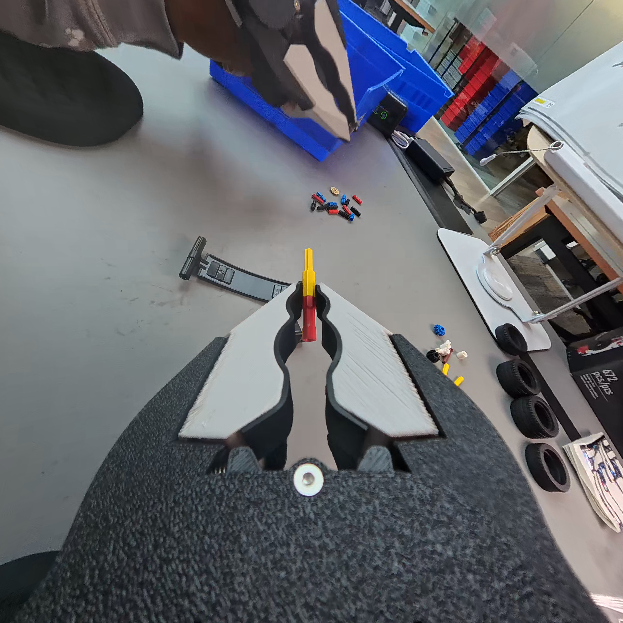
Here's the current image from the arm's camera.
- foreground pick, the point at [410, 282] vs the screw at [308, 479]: screw at [308, 479]
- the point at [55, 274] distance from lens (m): 0.159
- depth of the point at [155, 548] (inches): 1.7
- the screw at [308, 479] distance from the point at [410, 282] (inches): 12.4
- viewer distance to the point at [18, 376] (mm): 130
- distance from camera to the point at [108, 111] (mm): 220
